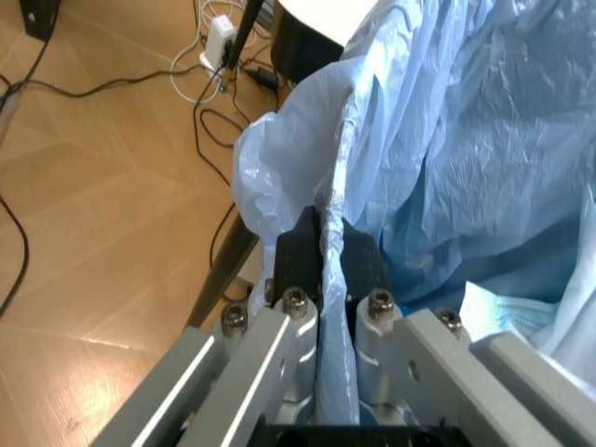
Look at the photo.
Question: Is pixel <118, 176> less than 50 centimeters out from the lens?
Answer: no

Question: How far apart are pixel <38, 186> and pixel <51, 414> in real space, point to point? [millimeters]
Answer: 439 millimeters

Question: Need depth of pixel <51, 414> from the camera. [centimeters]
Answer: 65 centimeters

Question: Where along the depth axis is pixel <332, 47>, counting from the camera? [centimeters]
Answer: 21 centimeters

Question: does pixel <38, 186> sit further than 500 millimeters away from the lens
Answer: yes

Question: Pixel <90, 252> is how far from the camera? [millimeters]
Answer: 790 millimeters

